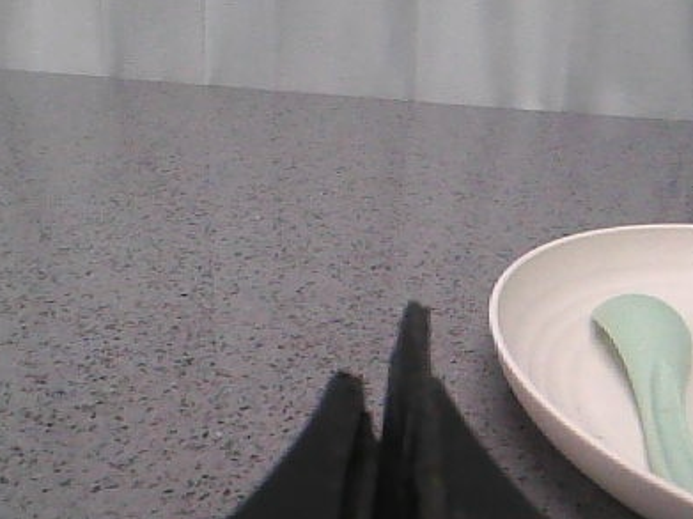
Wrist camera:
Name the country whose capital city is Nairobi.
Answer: Kenya
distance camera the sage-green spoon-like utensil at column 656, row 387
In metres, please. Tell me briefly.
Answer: Somewhere near 0.297 metres.
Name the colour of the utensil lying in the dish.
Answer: Pale sage green
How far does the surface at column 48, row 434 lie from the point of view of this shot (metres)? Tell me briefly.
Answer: 0.280 metres from the camera.
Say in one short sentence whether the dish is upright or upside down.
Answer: The dish is upright, with its open side facing up.
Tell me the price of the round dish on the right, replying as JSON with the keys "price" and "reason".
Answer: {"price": null, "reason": "The photo doesn't show what the dish cost."}
